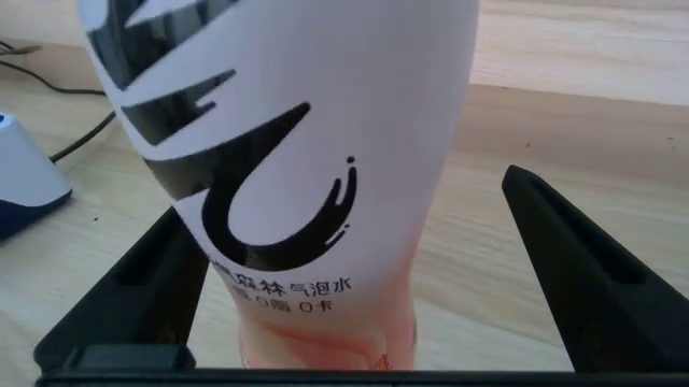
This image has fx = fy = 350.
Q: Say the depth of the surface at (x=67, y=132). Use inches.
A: 16.2 in
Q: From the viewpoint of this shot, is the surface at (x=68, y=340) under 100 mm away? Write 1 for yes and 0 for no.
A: 1
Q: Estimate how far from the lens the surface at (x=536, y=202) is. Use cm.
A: 10.2 cm
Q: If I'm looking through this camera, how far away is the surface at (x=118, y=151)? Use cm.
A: 37.5 cm
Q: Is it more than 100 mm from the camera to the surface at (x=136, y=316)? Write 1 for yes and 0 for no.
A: 0
